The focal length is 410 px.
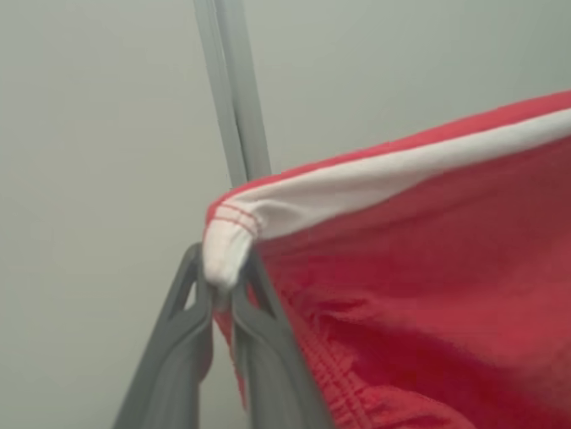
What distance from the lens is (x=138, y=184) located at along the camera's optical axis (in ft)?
1.737

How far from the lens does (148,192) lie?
1.771ft

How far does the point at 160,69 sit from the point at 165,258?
253 millimetres

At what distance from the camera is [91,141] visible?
0.487 m

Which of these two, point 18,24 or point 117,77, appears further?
point 117,77

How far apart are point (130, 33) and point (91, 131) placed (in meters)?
0.131

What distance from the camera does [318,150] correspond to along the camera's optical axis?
0.702m

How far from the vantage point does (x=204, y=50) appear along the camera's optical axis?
56.2cm

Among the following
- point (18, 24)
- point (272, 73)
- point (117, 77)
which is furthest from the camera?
point (272, 73)

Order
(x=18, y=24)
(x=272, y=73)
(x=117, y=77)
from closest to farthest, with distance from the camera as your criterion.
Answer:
(x=18, y=24), (x=117, y=77), (x=272, y=73)

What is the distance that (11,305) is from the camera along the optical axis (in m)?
0.448

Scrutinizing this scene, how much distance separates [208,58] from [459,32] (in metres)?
0.462

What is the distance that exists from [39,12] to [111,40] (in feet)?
0.275

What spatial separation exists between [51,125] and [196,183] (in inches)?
7.96

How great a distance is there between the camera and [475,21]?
79.0cm

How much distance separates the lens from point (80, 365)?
1.659 ft

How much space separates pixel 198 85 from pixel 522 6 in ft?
2.151

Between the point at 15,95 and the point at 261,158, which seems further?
the point at 261,158

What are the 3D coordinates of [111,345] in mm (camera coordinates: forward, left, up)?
(529, 234, -177)

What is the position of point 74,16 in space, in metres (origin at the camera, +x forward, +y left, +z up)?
(0.456, 0.243, 0.230)

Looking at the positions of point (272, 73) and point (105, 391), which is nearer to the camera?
point (105, 391)

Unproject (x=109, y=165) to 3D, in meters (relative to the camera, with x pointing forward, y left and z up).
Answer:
(0.504, 0.222, 0.062)

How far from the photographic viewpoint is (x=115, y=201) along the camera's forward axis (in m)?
0.513
